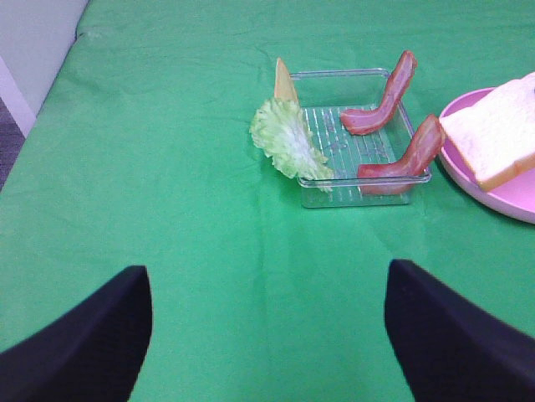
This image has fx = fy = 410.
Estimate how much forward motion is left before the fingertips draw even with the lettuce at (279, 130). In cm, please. 32.6 cm
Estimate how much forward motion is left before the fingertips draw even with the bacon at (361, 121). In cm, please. 42.0 cm
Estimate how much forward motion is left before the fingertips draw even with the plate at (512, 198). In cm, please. 30.7 cm
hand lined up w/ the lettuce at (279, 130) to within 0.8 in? No
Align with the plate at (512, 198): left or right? Right
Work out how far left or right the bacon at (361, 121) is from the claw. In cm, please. 12.9 cm right
